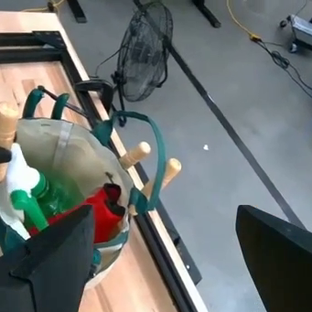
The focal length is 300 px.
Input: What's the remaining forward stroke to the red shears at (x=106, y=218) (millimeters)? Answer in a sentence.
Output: Looking down the gripper's axis, the fingertips are behind the red shears at (x=106, y=218) by 185 millimeters.
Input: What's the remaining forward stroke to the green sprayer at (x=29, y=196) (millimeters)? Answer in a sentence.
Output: Looking down the gripper's axis, the fingertips are behind the green sprayer at (x=29, y=196) by 160 millimeters.
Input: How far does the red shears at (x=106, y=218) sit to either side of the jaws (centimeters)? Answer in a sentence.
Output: Centering the tool tip on the red shears at (x=106, y=218) calls for a sideways translation of 5.0 centimeters left.
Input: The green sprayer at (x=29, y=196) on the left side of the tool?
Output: yes
